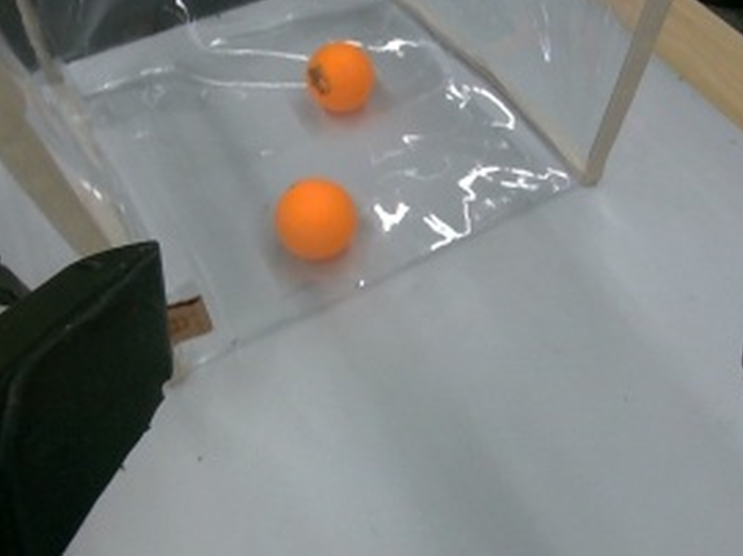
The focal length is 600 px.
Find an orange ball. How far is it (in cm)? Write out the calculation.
Location: (315, 216)
Endpoints: (276, 220), (356, 220)
Apparent size = 356 − 276 = 80 px
Real size ≈ 3.8 cm
Depth = focal length × real size / apparent size = 600 × 3.8 / 80 = 28.5 cm
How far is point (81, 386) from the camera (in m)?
0.064
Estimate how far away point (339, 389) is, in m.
0.273
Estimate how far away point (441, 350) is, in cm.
28.3
